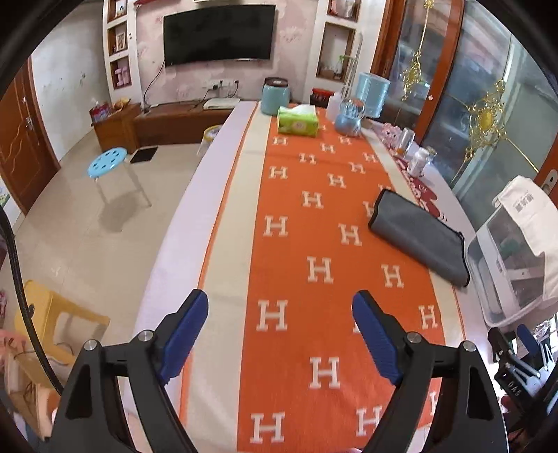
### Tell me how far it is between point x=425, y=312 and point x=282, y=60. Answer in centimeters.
226.3 cm

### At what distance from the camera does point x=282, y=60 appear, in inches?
62.0 in

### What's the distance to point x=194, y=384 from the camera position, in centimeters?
22.8 cm

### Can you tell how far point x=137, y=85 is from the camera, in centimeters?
155.3 cm

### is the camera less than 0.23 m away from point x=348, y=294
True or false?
false

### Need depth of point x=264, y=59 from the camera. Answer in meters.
1.539 m

